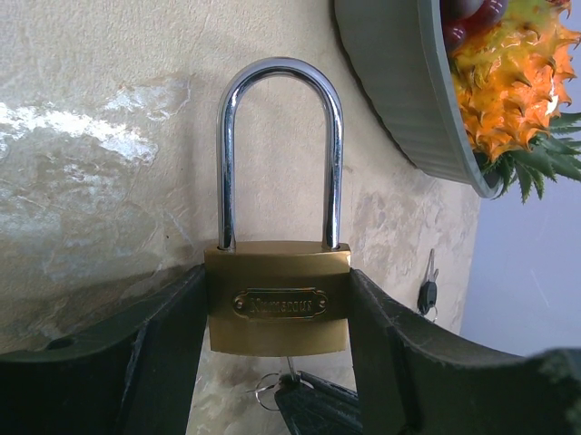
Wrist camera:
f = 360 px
### From where the camera is, is point <197, 172> the more distant one compared to point <80, 122>?
Yes

### What's the z-distance of point <72, 327> from the camera?
Approx. 114 millimetres

### How much further from the camera does point <428, 293> appear to be than point <75, 71>?
Approx. 274 millimetres

### What distance is point <412, 117> from the camera at?
Approx. 212 millimetres

### depth of point <564, 194>
Approx. 515 millimetres

### Work out how far point <80, 122> is from point <428, 293>.
Approx. 358 millimetres

